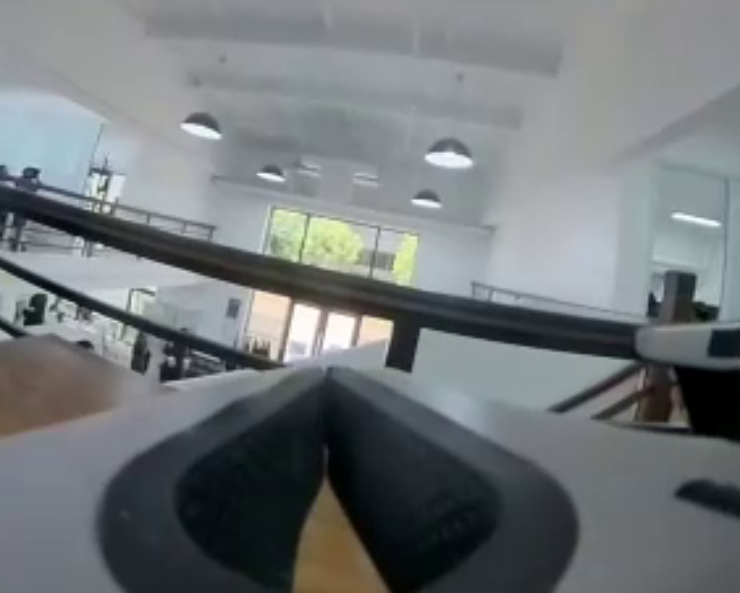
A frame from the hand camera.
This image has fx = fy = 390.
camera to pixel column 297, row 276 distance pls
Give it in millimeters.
Roughly 825 mm.

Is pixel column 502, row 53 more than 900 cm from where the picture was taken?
No.

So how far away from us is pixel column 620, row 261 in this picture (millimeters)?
Roughly 3105 mm.

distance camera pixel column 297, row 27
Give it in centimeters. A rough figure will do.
Roughly 378 cm.

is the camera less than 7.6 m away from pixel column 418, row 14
Yes.

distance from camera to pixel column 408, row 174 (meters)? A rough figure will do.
Roughly 5.40 m.

